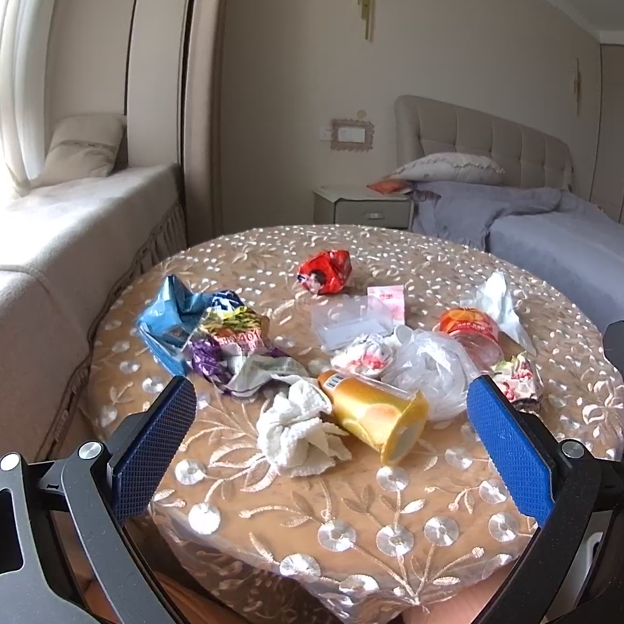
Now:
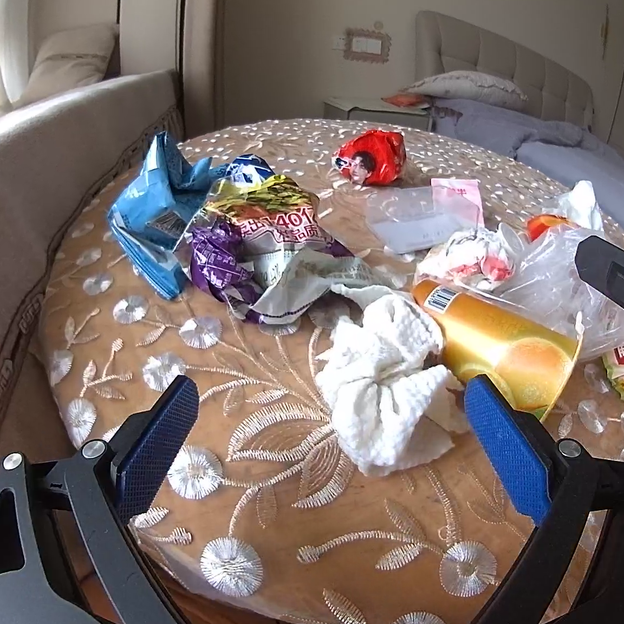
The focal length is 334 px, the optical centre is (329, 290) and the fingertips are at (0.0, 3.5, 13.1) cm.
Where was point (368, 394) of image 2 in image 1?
[276, 430]
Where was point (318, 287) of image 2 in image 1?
[263, 376]
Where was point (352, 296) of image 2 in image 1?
[283, 381]
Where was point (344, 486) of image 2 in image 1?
[269, 483]
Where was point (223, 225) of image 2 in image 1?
[209, 339]
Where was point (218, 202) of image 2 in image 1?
[206, 325]
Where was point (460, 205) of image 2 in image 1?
[387, 308]
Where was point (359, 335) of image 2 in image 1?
[282, 402]
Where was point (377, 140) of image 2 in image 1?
[326, 261]
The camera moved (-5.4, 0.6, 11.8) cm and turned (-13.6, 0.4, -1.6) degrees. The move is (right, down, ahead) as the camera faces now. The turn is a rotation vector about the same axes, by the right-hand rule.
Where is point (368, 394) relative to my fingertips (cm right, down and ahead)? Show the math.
Match in image 1: (276, 430)
Lens distortion: too large to triangulate
Depth by eye ≈ 11.0 cm
Right of the camera ≈ 1.3 cm
Down from the camera ≈ 3.6 cm
From the fingertips = (right, down, depth) - fingertips = (1.3, 3.6, 11.0) - (0.0, 3.5, 13.1) = (1.3, 0.1, -2.1) cm
Between the fingers? yes
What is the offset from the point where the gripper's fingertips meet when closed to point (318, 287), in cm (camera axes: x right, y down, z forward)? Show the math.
Match in image 1: (263, 376)
Lens distortion: too large to triangulate
Depth by eye ≈ 16.5 cm
Right of the camera = (x - centre x) · depth / focal length = (318 - 329) · 16.5 / 334 = -0.5 cm
Down from the camera = (y - centre y) · depth / focal length = (287 - 290) · 16.5 / 334 = -0.1 cm
From the fingertips = (right, down, depth) - fingertips = (-0.5, -0.1, 16.5) - (0.0, 3.5, 13.1) = (-0.5, -3.6, 3.4) cm
Between the fingers? no
